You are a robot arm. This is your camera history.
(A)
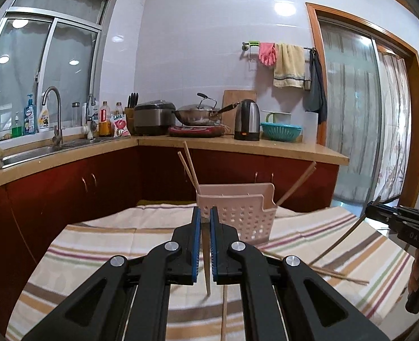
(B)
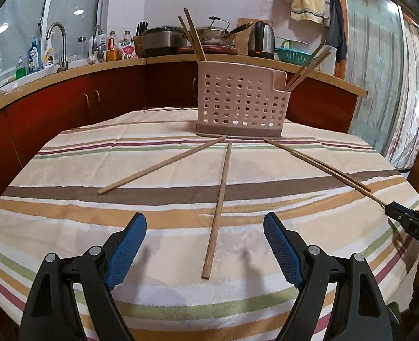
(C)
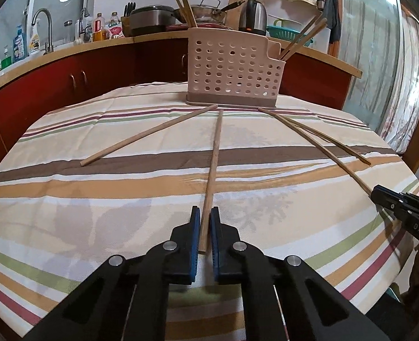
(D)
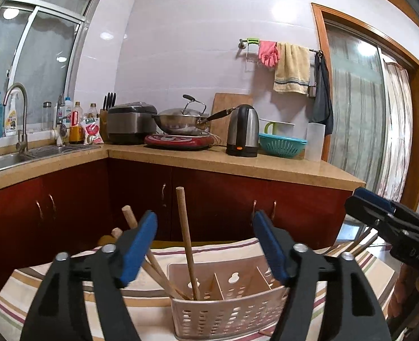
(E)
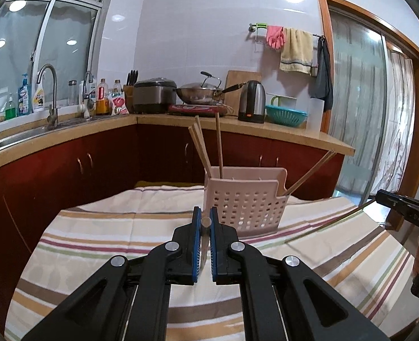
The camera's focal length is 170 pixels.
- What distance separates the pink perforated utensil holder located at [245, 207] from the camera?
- 32.8 centimeters
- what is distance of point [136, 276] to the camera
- 5.7 centimeters
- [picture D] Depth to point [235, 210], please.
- 62.2 centimeters
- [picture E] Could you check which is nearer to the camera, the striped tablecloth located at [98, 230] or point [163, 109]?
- The striped tablecloth located at [98, 230]
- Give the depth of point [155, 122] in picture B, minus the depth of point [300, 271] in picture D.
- 33.6 centimeters
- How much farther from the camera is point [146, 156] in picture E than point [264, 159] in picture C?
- 76.3 centimeters
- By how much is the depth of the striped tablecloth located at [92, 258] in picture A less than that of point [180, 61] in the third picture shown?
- 41.8 centimeters
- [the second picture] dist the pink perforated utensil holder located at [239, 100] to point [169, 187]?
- 20.1 centimeters
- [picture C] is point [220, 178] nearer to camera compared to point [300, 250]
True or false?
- False
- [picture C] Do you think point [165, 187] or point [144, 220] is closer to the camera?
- Point [144, 220]
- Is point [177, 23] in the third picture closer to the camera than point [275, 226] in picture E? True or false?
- False
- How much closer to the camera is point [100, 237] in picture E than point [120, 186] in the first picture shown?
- 54.7 centimeters
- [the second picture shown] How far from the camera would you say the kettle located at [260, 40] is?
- 65.8 centimeters
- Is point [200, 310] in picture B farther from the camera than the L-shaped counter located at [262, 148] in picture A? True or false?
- False
